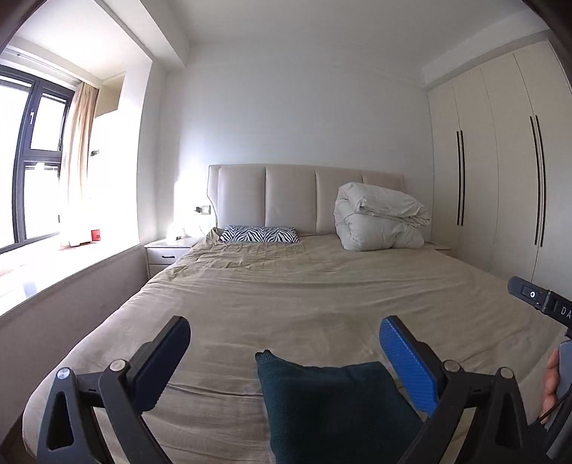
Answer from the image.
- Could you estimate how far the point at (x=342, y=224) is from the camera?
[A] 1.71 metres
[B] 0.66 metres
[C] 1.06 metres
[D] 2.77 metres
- A
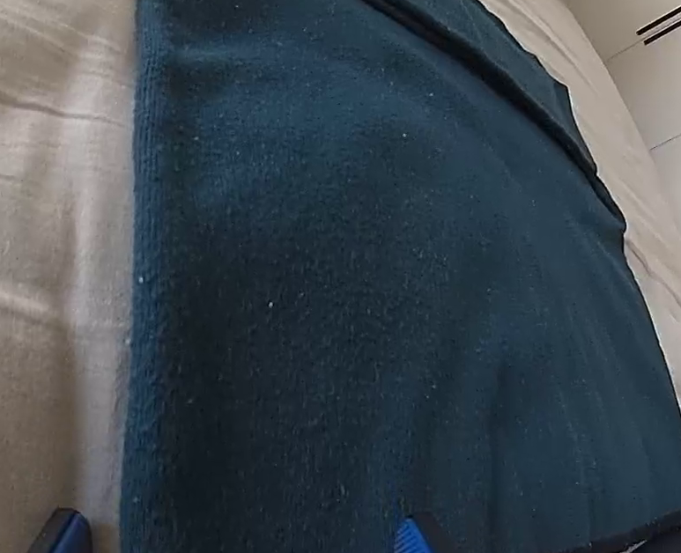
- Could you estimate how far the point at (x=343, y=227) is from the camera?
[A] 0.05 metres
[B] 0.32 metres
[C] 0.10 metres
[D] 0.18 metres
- D
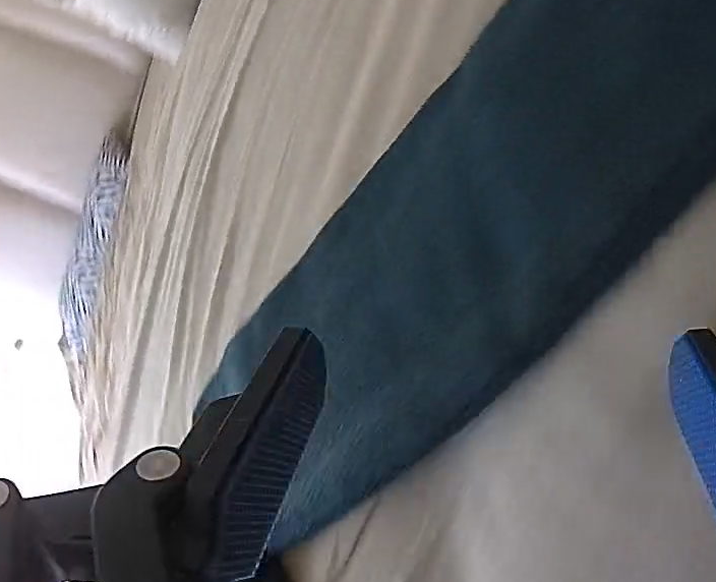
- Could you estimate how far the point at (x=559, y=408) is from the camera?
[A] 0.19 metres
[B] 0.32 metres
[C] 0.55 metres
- A
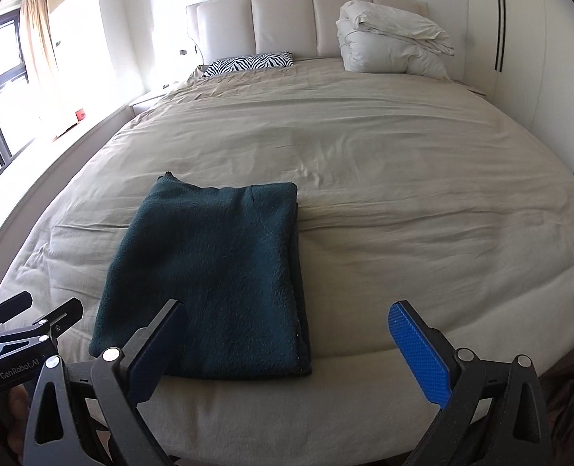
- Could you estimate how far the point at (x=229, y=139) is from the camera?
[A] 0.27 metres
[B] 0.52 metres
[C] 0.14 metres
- B
